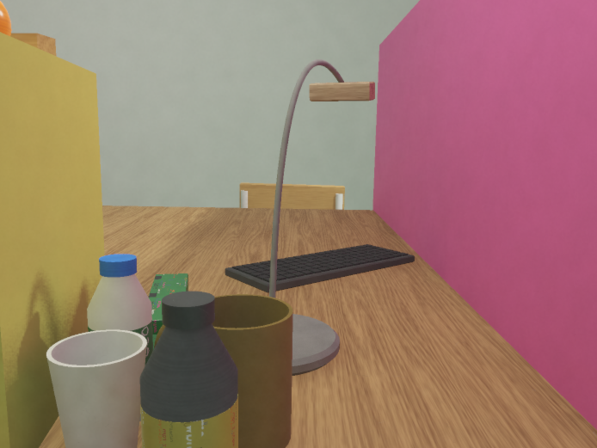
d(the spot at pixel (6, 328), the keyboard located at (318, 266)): 611 millimeters.
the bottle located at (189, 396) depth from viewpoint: 282 millimeters.
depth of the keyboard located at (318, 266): 919 millimeters.
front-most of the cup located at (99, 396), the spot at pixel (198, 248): The cup located at (99, 396).
